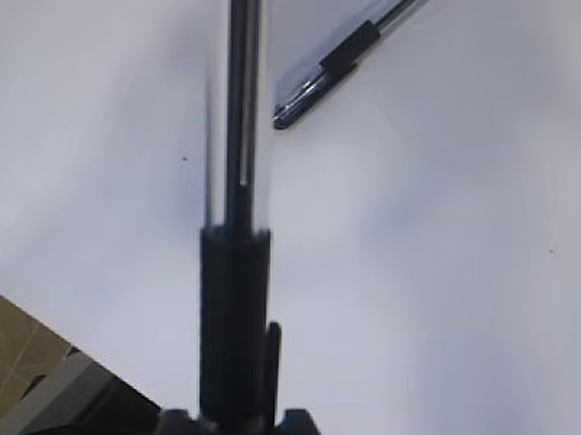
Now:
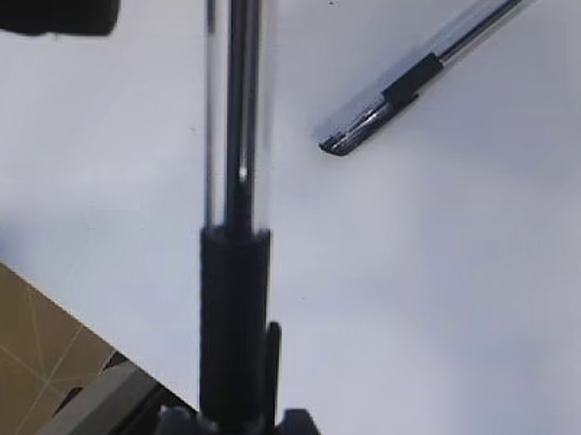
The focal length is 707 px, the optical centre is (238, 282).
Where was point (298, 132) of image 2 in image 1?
hidden
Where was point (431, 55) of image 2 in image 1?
[367, 23]
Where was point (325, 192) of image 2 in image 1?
[267, 167]
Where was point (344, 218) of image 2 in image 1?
[286, 193]
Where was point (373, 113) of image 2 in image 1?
[312, 84]
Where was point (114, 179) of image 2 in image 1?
[51, 159]
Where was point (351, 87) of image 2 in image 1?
[290, 57]
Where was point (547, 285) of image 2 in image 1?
[489, 254]
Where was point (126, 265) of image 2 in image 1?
[66, 247]
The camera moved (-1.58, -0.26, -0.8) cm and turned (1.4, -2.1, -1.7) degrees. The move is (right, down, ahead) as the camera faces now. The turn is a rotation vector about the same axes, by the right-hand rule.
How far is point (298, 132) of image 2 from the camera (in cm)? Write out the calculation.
In image 1: hidden, so can't triangulate
Depth by eye ≈ 36.6 cm
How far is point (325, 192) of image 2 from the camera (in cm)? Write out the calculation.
In image 1: (267, 167)
Lens distortion: small
Without the rotation = (267, 167) rotated by (-1.4, 2.1, 1.7) degrees = (296, 186)
Shift in x = 296 - 325 = -29 px
Pixels from centre = 296 - 238 = 58 px
Depth = (focal length * move right - pixels from centre * move ahead) / shift = (707 * (-1.58) - 58 * (-0.8)) / (-29) = (-1117.06 - (-46.4)) / (-29) = -1070.66 / (-29) = 36.9 cm
